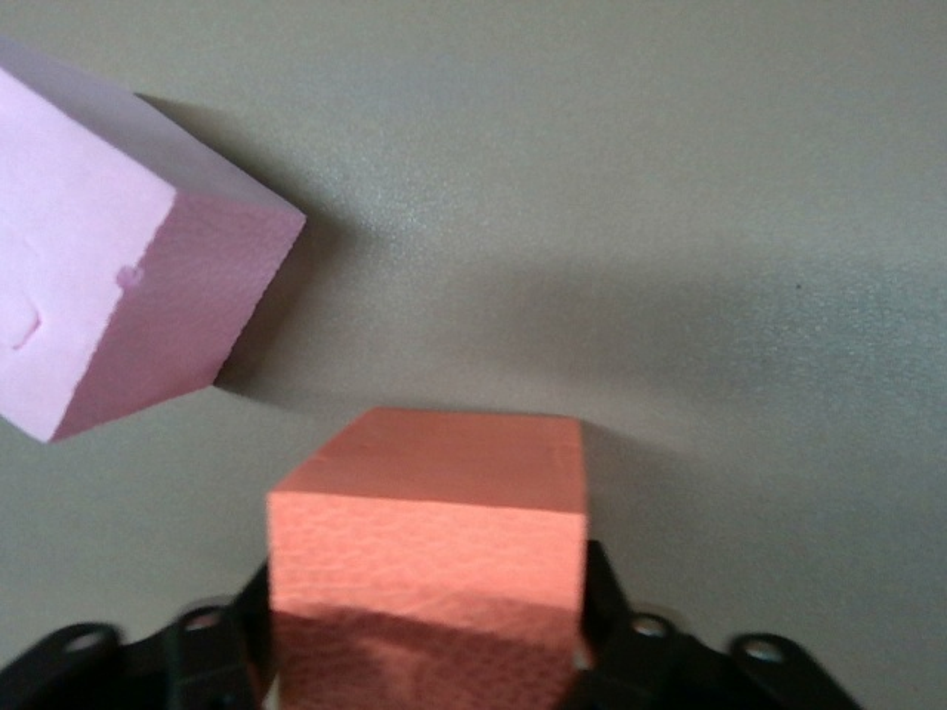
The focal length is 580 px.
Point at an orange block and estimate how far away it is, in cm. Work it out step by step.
Position in the image: (429, 531)
Endpoints: (271, 559), (583, 559)
Size in the image = 583 - 271 = 312 px
Physical size ≈ 5.6 cm
Distance = focal length · physical size / size in the image = 580 · 5.6 / 312 = 10.4 cm
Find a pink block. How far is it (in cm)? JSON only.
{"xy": [142, 247], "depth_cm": 10.4}
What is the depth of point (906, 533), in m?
0.152
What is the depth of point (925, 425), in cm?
14.7
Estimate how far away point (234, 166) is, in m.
0.156
